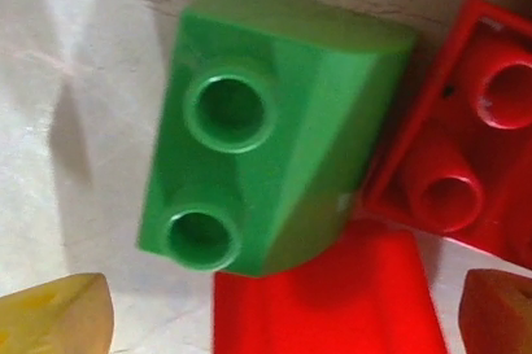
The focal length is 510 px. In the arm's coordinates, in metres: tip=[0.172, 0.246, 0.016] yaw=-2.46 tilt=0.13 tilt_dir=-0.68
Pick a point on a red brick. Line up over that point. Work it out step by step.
Red brick: at (328, 340)
Where the gripper would land: (285, 300)
Gap right in the picture ≈ 0.007 m
Gap up in the picture ≈ 0.007 m, ignoring height (the point only appears below the landing spot because of the viewpoint)
Picture right, in the arm's axes = (cos(yaw), sin(yaw)) = (cos(-2.46), sin(-2.46)) = (-0.777, -0.630)
Picture up, in the arm's axes = (-sin(yaw), cos(yaw)) = (0.630, -0.777)
Move = gap right × picture right + gap up × picture up = 0.007 × (-0.777, -0.630) + 0.007 × (0.630, -0.777) = (-0.001, -0.010) m
Goal = tip + move = (0.172, 0.246) + (-0.001, -0.010) = (0.171, 0.236) m
Length of the move = √((-0.001)² + (-0.010)²) = 0.010 m
Lined up to begin with (within 0.02 m)? 0.010 < 0.02, so yes
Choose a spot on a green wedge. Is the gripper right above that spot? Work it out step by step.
Green wedge: at (270, 132)
Where the gripper would land: (285, 300)
Gap right in the picture ≈ -0.001 m
Gap up in the picture ≈ 0.043 m
Picture right, in the arm's axes = (cos(yaw), sin(yaw)) = (cos(-2.46), sin(-2.46)) = (-0.777, -0.630)
Picture up, in the arm's axes = (-sin(yaw), cos(yaw)) = (0.630, -0.777)
Move = gap right × picture right + gap up × picture up = -0.001 × (-0.777, -0.630) + 0.043 × (0.630, -0.777) = (0.028, -0.033) m
Goal = tip + move = (0.172, 0.246) + (0.028, -0.033) = (0.200, 0.213) m
Length of the move = √(0.028² + (-0.033)²) = 0.043 m
Lined up (within 0.02 m)? 0.043 ≥ 0.02, so no
